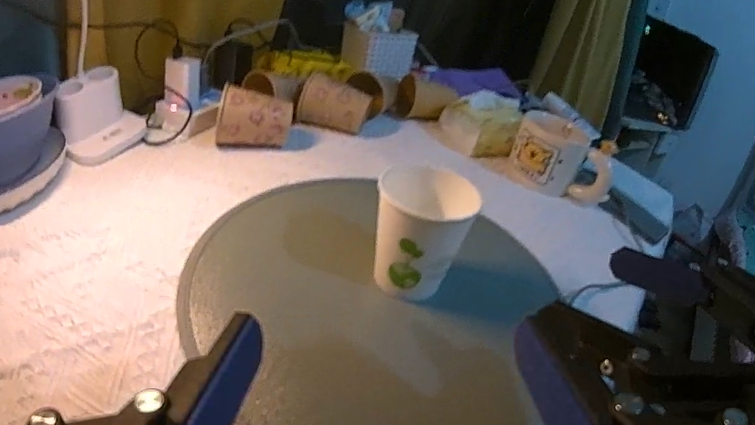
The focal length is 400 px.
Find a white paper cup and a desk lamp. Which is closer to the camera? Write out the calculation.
White paper cup: at (419, 217), depth ~ 24.6 cm
Desk lamp: at (96, 125), depth ~ 36.7 cm
Depths: 24.6 < 36.7
Answer: white paper cup
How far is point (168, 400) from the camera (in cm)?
7.2
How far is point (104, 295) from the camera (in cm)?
22.4
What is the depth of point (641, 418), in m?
0.06
